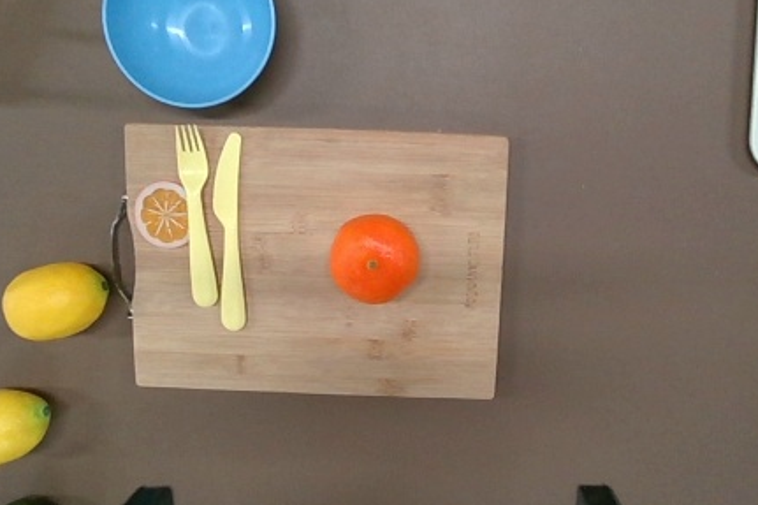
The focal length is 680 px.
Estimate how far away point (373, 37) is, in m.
0.580
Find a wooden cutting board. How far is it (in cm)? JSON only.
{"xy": [433, 340], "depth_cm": 61.6}
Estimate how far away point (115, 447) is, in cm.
64.7
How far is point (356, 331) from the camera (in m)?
0.615
